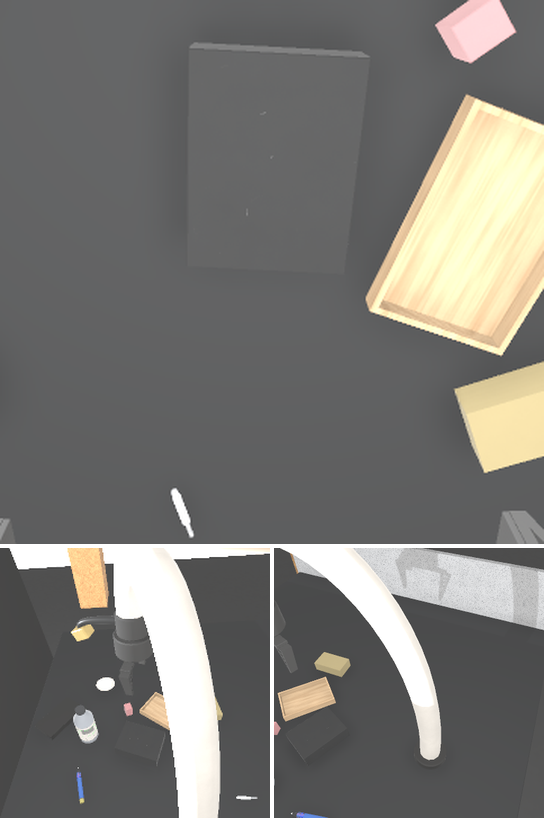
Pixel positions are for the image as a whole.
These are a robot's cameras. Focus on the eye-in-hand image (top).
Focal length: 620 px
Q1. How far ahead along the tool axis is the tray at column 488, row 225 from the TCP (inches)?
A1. 12.7in

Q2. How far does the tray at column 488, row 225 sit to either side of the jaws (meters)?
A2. Right by 0.169m

